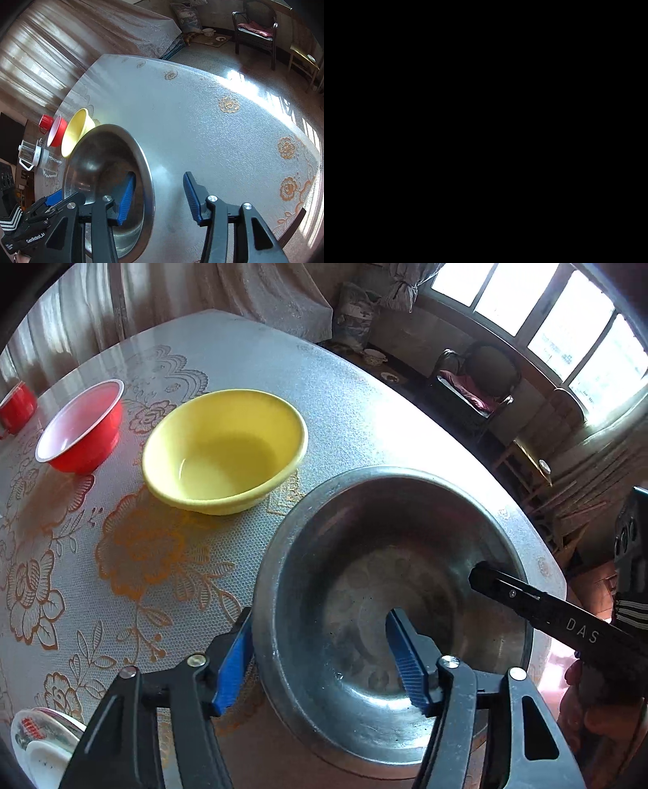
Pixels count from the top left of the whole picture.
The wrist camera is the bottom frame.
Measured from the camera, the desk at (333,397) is 0.244m away.
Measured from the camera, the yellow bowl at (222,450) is 0.185m away.
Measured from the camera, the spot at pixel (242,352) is 0.268m away.
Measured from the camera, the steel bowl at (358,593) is 0.158m away.
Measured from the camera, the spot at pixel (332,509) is 0.126m away.
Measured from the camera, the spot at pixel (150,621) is 0.128m away.
